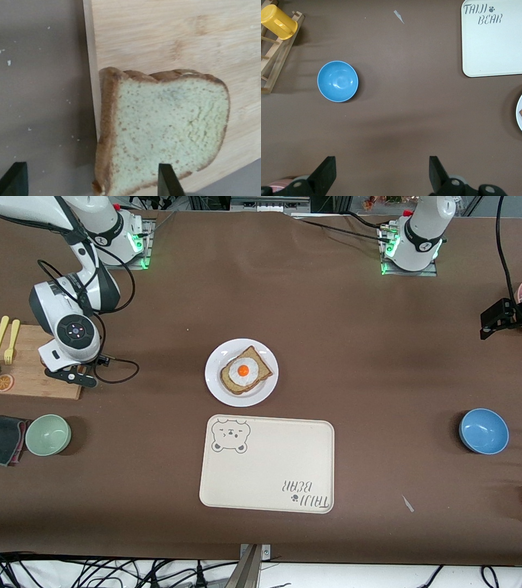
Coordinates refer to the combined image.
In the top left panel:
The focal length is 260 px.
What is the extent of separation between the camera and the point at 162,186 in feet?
0.466

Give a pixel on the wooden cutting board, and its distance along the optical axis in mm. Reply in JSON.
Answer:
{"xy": [190, 29], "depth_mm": 241}

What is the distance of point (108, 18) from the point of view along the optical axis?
0.196 m

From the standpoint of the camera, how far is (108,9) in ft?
0.636

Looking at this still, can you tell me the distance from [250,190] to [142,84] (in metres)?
0.299

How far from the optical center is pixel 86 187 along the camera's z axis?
25.3 centimetres

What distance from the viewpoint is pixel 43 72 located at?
0.647 feet

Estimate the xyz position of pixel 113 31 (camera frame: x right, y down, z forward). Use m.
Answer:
(-0.014, -0.053, 0.202)

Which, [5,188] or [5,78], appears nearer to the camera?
[5,188]

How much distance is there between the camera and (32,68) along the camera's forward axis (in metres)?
0.191

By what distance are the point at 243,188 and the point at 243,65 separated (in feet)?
0.657

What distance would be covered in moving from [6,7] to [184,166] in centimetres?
21.3

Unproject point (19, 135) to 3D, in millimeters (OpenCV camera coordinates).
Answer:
(-88, 30, 203)

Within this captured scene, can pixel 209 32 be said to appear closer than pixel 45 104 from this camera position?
No

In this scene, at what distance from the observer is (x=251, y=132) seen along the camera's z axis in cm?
34.2

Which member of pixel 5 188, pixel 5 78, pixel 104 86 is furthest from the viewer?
pixel 104 86

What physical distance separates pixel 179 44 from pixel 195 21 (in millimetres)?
27

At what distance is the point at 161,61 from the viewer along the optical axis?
0.772 ft
